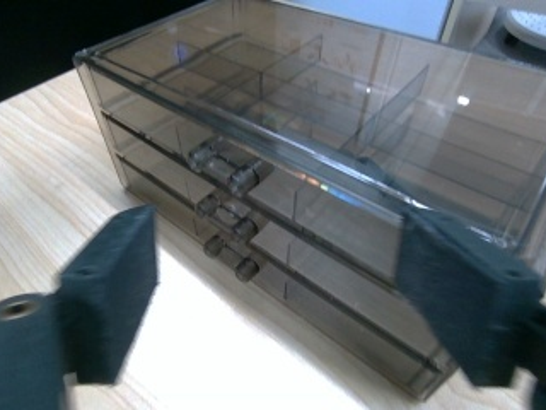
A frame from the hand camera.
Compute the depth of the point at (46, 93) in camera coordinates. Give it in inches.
14.6
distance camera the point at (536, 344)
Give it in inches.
2.7
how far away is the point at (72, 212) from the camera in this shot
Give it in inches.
10.2
